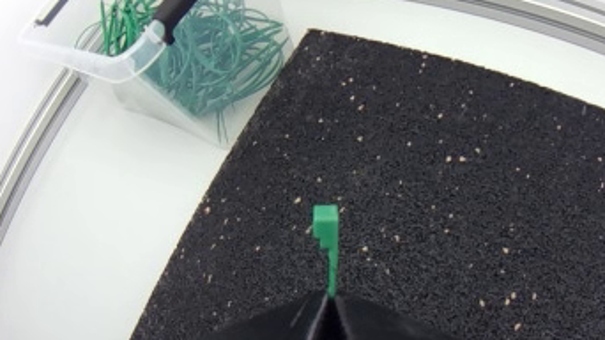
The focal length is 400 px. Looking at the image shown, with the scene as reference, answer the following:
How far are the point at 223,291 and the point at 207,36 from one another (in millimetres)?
216

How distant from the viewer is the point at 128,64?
24.7cm

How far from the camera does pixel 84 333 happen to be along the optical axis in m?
0.37

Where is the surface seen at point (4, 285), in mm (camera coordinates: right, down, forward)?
(-447, 161, 457)

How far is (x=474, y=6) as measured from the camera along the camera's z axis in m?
0.38

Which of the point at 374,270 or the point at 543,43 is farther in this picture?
the point at 543,43

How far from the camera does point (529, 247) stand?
26.1cm

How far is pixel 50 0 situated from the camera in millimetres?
395

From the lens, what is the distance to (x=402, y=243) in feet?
0.97

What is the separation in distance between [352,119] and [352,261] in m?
0.13

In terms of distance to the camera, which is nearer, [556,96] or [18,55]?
[556,96]

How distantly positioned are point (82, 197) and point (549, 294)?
20.22 inches

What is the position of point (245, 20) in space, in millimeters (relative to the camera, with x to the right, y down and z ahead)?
(-55, -138, 352)

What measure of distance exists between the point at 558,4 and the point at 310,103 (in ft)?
0.90

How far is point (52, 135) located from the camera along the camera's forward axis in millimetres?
542

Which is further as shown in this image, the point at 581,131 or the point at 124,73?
the point at 581,131

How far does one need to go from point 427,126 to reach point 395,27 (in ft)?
0.47

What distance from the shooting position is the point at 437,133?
12.86 inches

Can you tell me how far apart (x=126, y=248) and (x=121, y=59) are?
0.23 metres

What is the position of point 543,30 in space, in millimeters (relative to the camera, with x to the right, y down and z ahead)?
(248, -150, 348)

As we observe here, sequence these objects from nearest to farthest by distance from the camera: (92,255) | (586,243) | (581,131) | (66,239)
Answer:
(586,243)
(581,131)
(92,255)
(66,239)

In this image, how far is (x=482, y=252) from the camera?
27.3 centimetres

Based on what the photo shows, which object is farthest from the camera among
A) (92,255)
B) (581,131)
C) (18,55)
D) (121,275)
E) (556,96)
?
(18,55)
